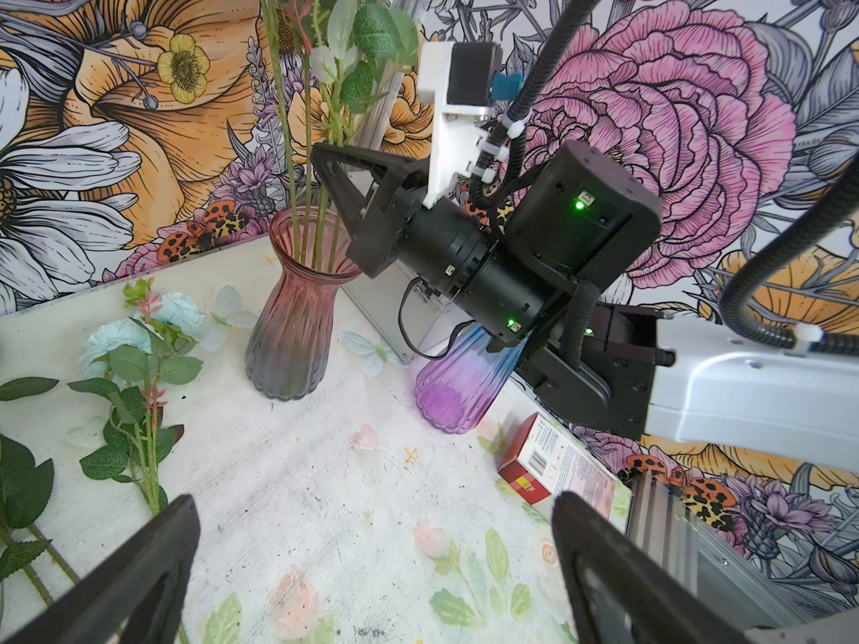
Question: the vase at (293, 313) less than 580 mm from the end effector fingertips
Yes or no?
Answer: Yes

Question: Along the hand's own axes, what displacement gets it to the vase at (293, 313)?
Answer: 90 mm left, then 82 mm down, then 273 mm forward

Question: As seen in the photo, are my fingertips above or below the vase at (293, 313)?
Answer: Below

